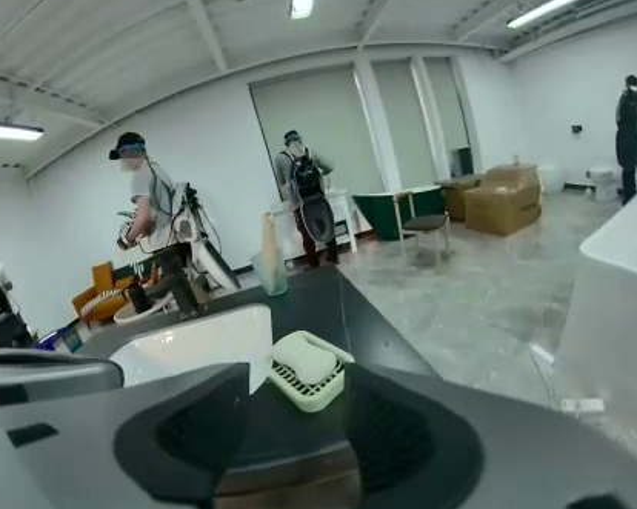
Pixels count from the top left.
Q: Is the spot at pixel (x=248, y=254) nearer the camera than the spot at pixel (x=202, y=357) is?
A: No
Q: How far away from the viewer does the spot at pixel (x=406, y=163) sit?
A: Around 3.13 metres
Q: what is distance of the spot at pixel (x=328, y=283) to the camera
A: Around 0.51 metres
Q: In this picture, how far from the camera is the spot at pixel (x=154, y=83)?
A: Around 2.00 metres
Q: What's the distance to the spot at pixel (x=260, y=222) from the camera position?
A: Around 2.91 metres
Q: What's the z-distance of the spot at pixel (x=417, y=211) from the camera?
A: Around 2.62 metres
